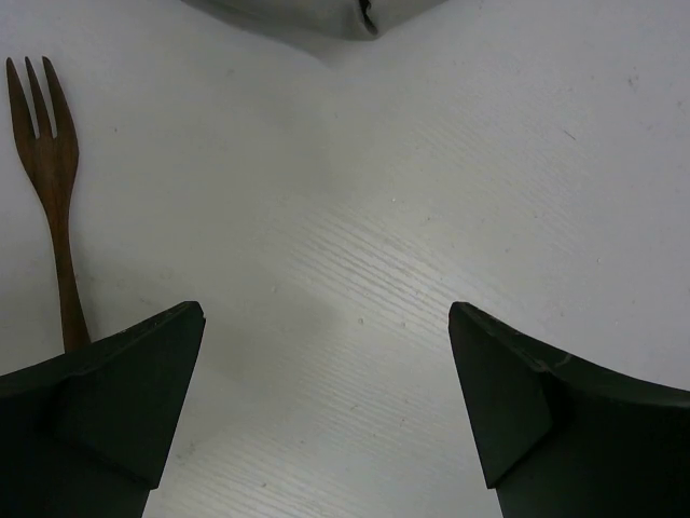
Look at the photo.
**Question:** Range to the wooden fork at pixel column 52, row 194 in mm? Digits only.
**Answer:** 185

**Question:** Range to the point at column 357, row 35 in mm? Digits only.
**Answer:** 224

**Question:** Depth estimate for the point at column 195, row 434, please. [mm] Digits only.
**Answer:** 201

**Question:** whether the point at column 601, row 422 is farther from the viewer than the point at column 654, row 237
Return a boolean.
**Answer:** false

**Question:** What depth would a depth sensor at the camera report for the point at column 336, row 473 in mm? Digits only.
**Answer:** 218

